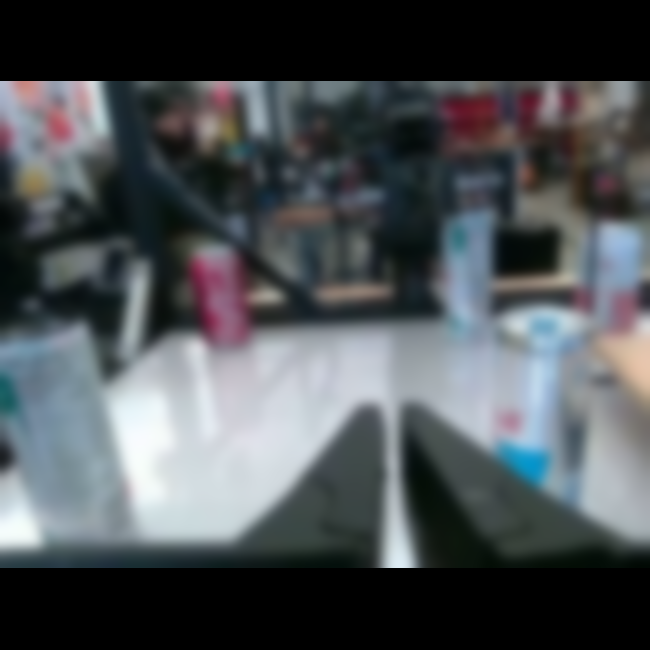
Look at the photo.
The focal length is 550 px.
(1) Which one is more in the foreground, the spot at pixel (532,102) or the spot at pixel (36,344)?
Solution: The spot at pixel (36,344).
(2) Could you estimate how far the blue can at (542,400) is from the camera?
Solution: 288 millimetres.
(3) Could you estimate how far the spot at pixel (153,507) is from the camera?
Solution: 400 millimetres.
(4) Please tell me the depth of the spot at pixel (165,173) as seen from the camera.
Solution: 736 millimetres.
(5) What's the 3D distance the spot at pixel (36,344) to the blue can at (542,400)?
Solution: 271 millimetres.
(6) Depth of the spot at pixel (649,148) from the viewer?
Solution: 3783 millimetres.
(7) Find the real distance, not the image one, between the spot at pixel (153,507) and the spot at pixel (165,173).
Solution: 481 millimetres.
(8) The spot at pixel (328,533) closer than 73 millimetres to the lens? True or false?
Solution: True.
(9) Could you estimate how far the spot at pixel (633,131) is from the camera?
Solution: 3722 millimetres.
